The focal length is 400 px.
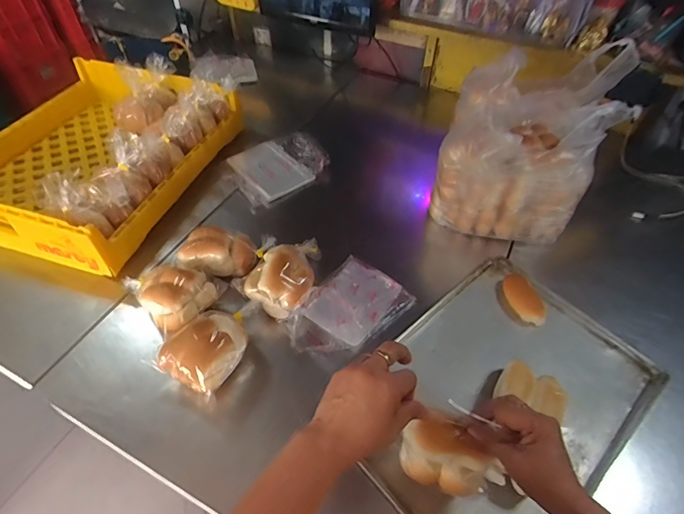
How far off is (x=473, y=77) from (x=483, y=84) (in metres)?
0.02

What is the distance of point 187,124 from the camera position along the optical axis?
0.91 metres

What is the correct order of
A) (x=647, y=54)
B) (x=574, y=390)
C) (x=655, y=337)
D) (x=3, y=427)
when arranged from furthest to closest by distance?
(x=3, y=427)
(x=647, y=54)
(x=655, y=337)
(x=574, y=390)

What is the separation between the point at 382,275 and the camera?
2.460 ft

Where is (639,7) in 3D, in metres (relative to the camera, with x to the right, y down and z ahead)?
(0.703, -0.589, 0.946)

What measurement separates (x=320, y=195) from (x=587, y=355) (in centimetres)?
63.1

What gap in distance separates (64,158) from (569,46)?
51.80 inches

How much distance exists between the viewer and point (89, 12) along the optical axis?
1561 mm

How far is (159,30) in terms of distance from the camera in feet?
4.79

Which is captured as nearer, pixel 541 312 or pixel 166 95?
pixel 541 312

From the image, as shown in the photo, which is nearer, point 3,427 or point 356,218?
point 356,218

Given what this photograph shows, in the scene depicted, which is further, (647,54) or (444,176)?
(647,54)

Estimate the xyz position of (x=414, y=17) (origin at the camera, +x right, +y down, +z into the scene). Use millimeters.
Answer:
(205, -681, 1138)

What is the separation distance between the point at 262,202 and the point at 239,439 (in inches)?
19.67

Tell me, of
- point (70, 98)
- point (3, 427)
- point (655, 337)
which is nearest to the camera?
point (655, 337)

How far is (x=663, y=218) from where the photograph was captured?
2.852ft

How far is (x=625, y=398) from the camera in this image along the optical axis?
62.6 cm

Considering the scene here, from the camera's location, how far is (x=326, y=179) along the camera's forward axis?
3.178 ft

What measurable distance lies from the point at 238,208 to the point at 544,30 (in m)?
0.90

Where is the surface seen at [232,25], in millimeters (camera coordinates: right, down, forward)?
(-397, -843, 1456)

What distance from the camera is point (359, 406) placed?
1.223ft

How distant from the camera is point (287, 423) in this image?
0.64m

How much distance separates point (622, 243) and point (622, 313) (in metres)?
0.23
